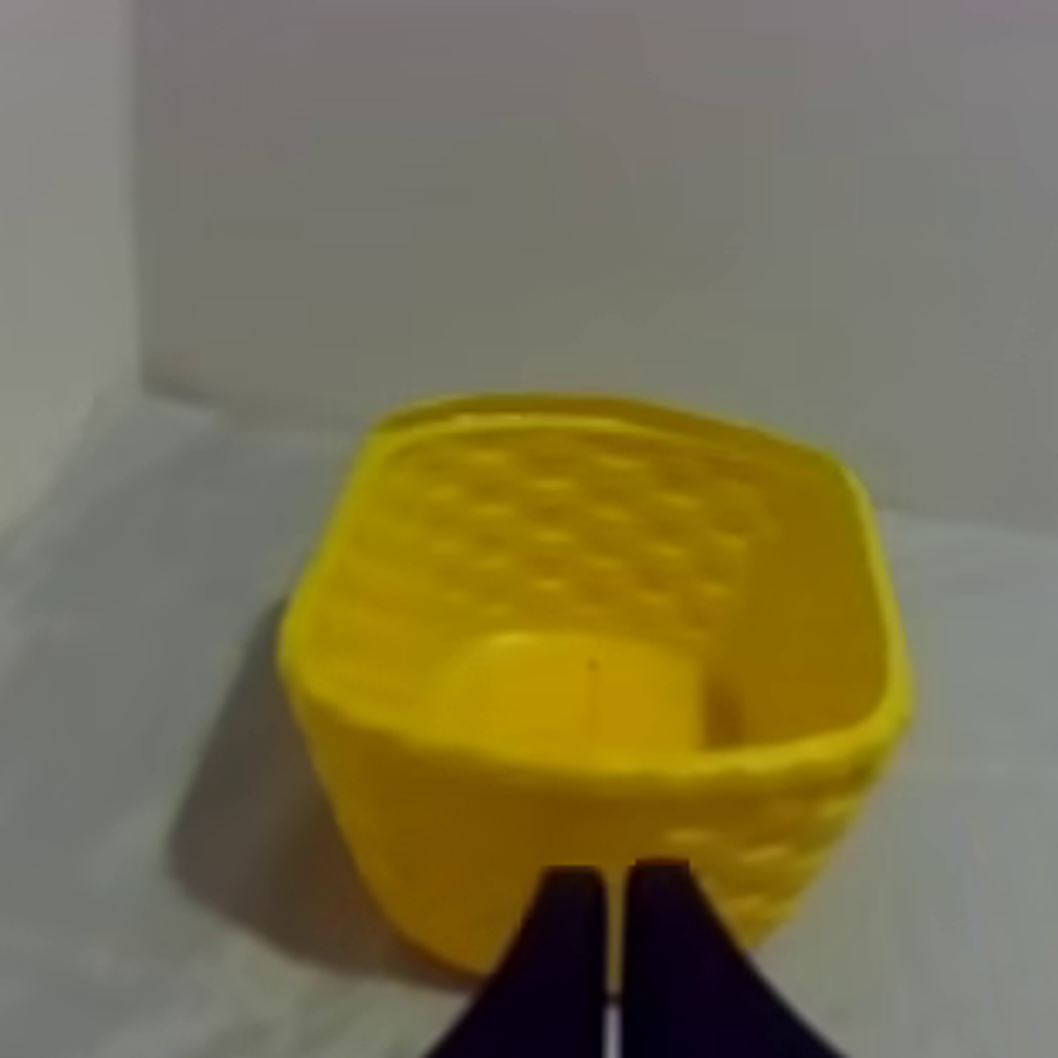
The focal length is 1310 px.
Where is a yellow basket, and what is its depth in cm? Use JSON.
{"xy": [593, 647], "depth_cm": 57.8}
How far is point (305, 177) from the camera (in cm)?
66.8
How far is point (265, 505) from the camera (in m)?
0.665
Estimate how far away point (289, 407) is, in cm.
73.7
